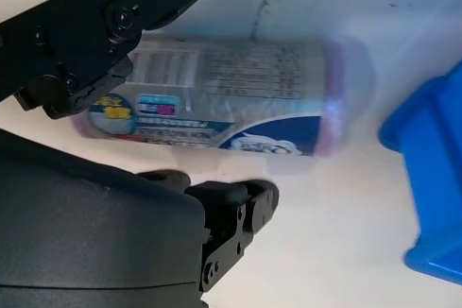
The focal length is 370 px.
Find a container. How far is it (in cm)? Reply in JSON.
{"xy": [229, 100], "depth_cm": 14.5}
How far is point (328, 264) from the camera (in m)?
0.31
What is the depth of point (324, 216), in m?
0.26
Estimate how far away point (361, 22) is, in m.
0.15
